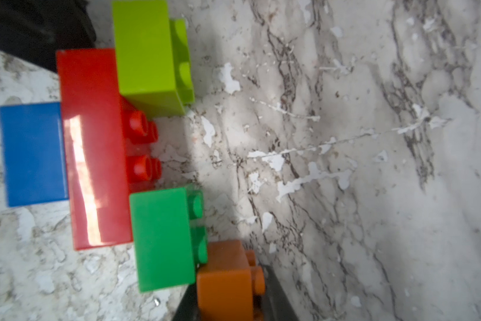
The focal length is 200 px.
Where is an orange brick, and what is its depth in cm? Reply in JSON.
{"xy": [225, 293], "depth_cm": 7.1}
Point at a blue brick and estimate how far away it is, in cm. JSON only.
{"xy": [33, 153], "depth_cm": 7.0}
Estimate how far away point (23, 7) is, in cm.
6.9
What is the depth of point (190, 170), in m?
0.10
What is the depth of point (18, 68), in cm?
9.3
